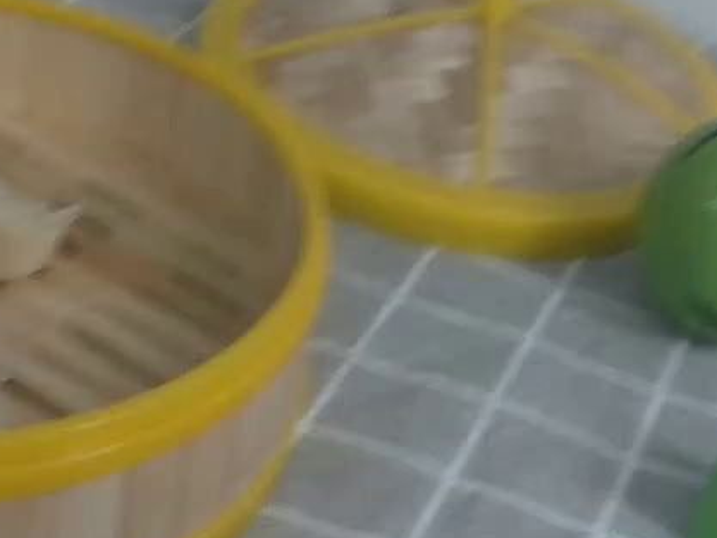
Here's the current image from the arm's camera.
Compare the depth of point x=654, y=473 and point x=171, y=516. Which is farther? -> Point x=654, y=473 is further away.
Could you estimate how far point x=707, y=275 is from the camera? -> Approximately 20.6 inches.
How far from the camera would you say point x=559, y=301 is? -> It's 22.0 inches away.
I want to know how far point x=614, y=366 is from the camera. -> 20.9 inches.
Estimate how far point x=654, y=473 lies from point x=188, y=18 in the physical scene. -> About 12.7 inches.
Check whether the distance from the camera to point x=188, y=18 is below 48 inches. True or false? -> True
